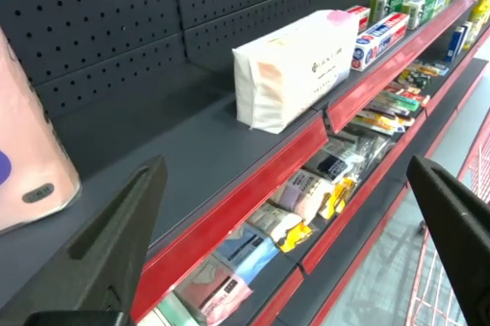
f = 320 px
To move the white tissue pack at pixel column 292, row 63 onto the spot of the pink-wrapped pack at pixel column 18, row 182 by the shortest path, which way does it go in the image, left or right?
left
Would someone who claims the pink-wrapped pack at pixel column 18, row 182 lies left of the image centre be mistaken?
no
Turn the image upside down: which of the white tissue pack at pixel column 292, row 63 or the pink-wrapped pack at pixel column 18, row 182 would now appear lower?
the white tissue pack
